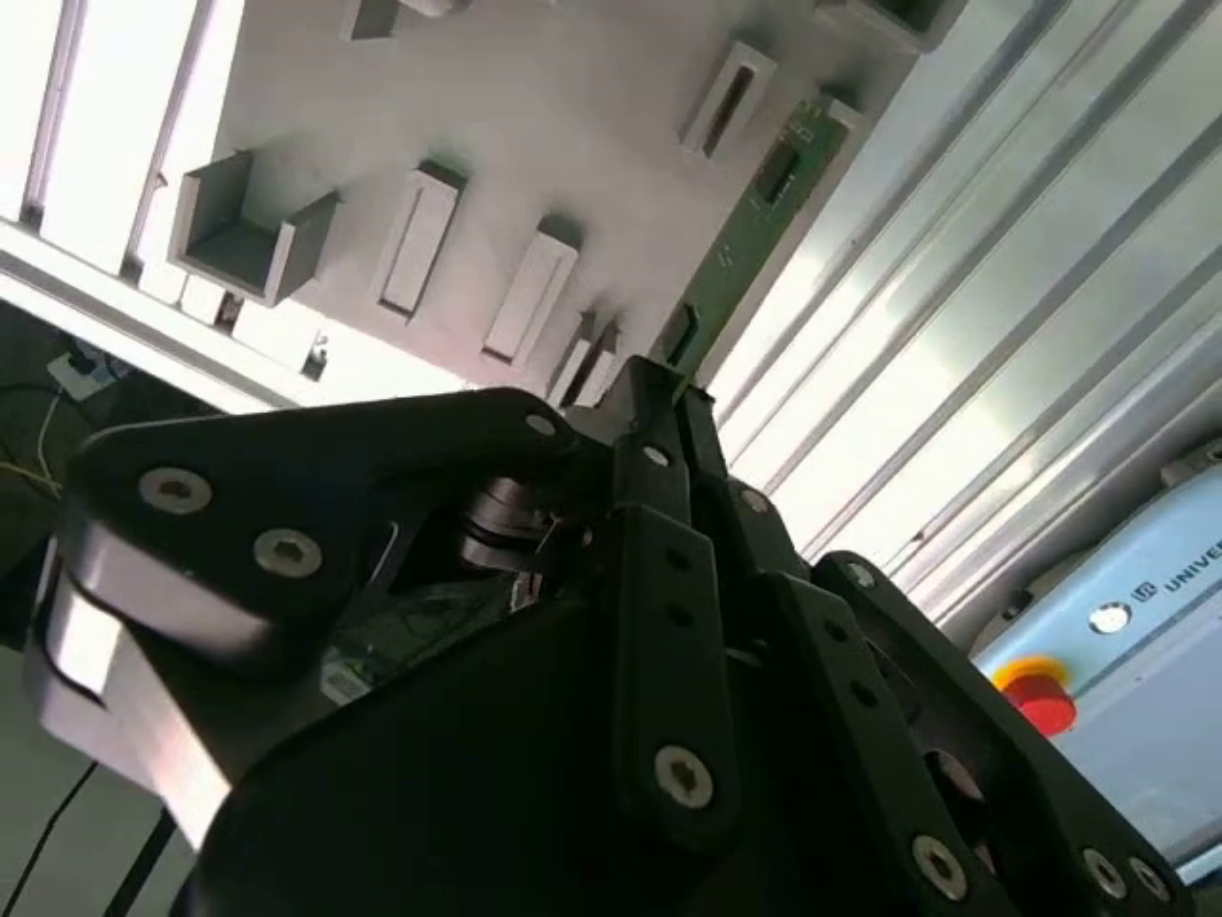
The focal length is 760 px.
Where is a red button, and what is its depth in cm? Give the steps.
Position in the image: (1037, 696)
Opposite edges: (1020, 678), (1069, 727)
Apparent span = sqrt((1069 - 1020)^2 + (727 - 678)^2) = 69 px
Physical span: about 2.9 cm
Distance from the camera = focal length * physical span / apparent span = 760 * 2.9 / 69 = 31.9 cm
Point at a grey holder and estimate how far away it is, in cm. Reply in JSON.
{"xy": [256, 262], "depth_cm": 27.1}
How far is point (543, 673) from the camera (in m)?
0.076
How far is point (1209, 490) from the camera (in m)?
0.297
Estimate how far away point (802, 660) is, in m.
0.086
